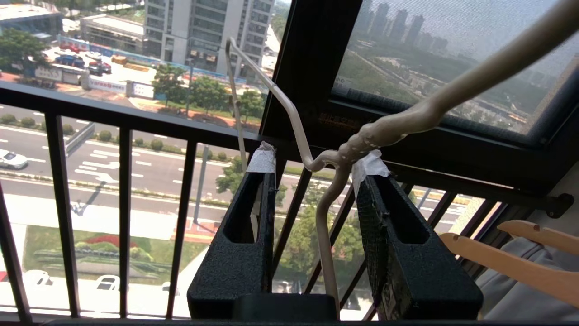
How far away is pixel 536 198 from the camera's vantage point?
2.574 feet

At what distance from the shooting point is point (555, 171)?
0.778 m

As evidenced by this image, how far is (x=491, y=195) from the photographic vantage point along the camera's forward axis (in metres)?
0.755

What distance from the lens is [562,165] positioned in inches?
30.27

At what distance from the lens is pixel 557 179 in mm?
789

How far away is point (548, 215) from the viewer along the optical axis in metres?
0.806
